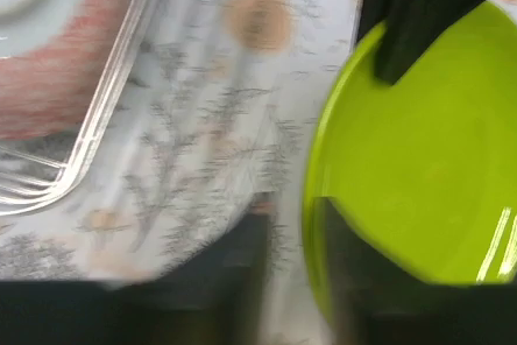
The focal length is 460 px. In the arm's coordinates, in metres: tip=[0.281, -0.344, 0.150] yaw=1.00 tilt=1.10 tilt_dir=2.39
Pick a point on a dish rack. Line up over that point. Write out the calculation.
Dish rack: at (4, 177)
Going straight down, the gripper lands at: (295, 205)
Offset right in the picture ≈ -0.113 m
Offset up in the picture ≈ 0.017 m
Picture right, in the arm's axes = (cos(yaw), sin(yaw)) = (cos(1.00), sin(1.00)) = (0.540, 0.841)
Picture up, in the arm's axes = (-sin(yaw), cos(yaw)) = (-0.841, 0.540)
Move = offset right × picture right + offset up × picture up = -0.113 × (0.540, 0.841) + 0.017 × (-0.841, 0.540) = (-0.075, -0.086) m
New position = tip + move = (0.281, -0.344) + (-0.075, -0.086) = (0.206, -0.430) m
Distance to move = √((-0.075)² + (-0.086)²) = 0.114 m
Lined up already (within 0.02 m)? 0.114 ≥ 0.02, so no
